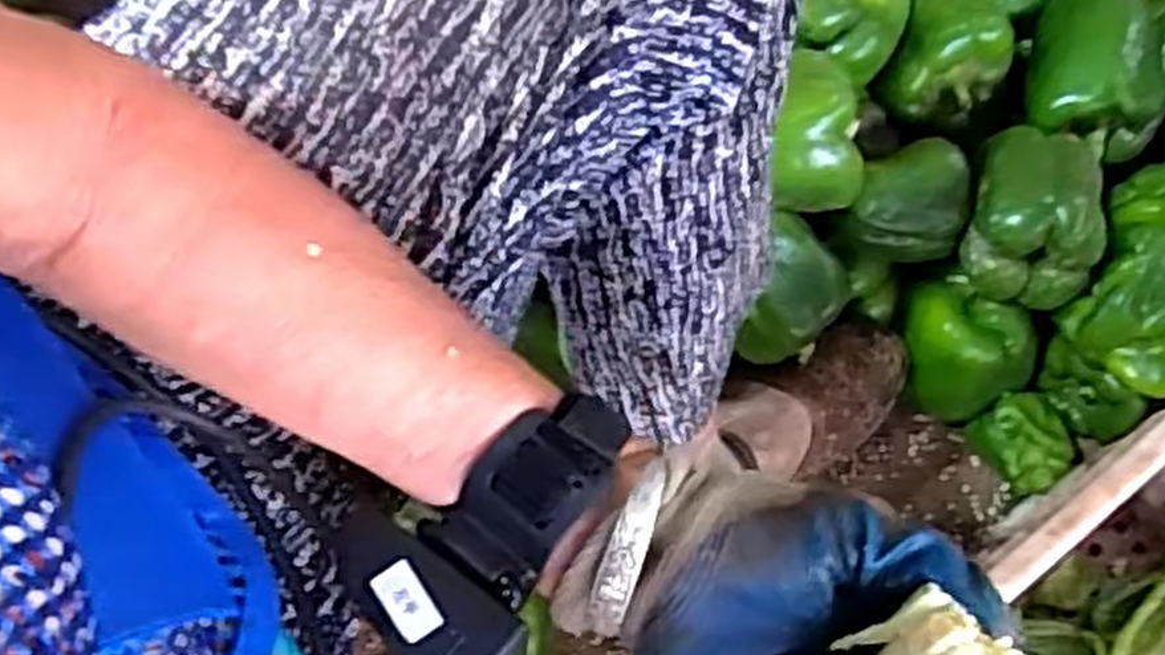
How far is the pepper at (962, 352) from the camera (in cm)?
71.1
